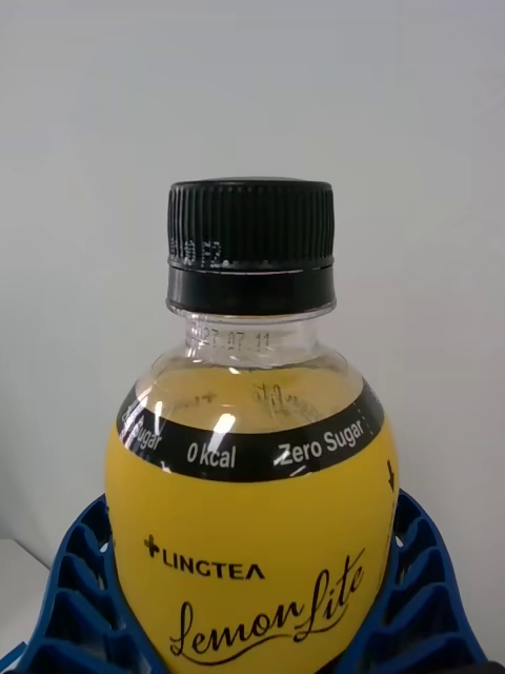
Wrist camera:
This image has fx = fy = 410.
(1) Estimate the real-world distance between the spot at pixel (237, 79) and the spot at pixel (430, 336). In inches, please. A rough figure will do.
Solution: roughly 7 inches
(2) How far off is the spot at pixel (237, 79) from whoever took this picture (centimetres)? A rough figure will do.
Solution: roughly 23 centimetres
